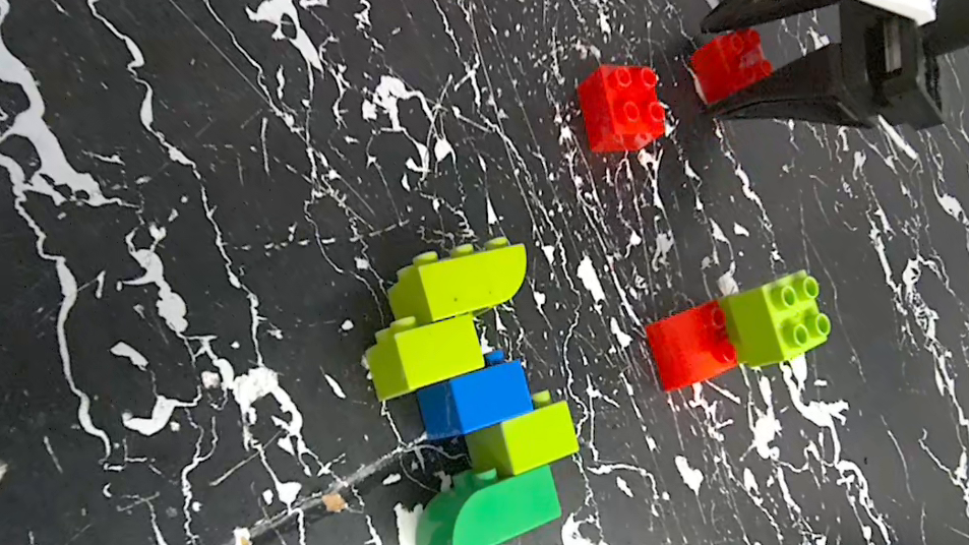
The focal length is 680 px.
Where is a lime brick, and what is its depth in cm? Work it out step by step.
Position in the image: (470, 281)
Endpoints: (387, 297), (525, 266)
Apparent span = √((525 - 387)² + (297 - 266)²) = 141 px
Physical span ≈ 5.3 cm
Depth = focal length · physical span / apparent span = 680 · 5.3 / 141 = 25.6 cm
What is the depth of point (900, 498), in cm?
40.1
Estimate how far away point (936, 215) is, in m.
0.465
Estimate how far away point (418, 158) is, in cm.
28.1
